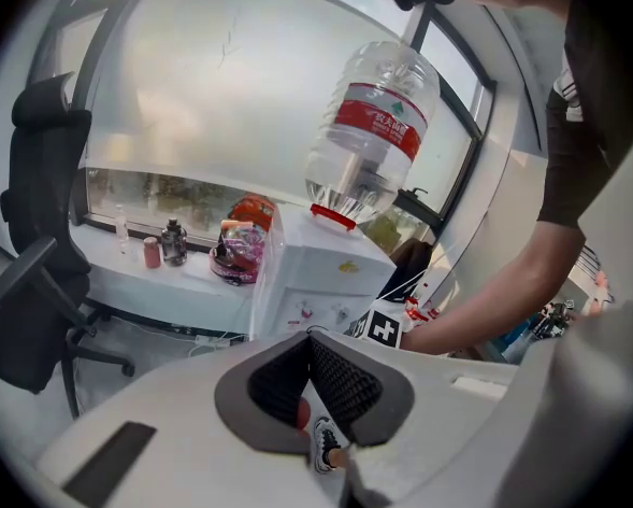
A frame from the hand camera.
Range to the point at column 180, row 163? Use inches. 23.5 inches
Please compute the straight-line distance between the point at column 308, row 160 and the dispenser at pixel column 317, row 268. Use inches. 9.8 inches
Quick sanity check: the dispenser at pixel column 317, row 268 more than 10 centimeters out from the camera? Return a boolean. true
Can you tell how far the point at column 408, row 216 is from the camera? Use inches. 47.7 inches
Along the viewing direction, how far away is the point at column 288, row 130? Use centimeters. 66.8 centimeters
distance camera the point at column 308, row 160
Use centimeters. 34.8 centimeters
